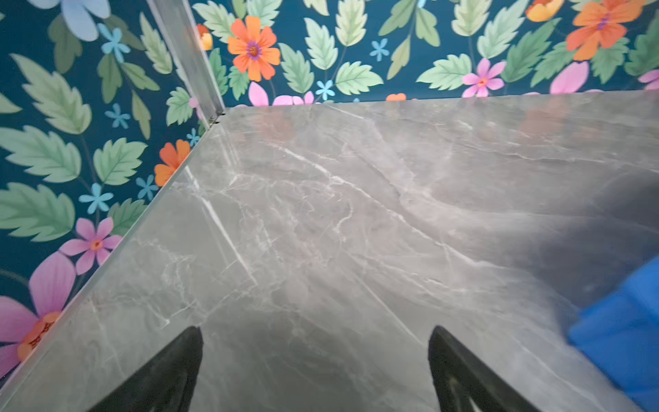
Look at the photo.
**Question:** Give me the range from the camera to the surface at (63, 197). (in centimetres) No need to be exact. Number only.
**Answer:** 25

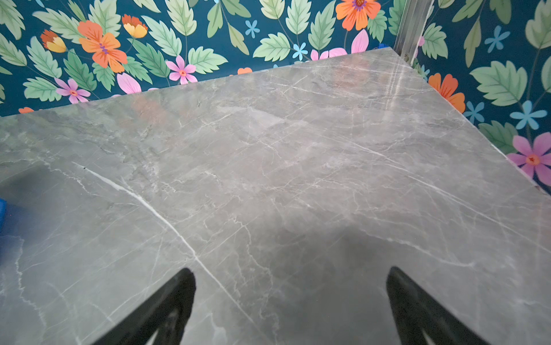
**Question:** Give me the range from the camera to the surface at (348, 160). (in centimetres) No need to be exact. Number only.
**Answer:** 22

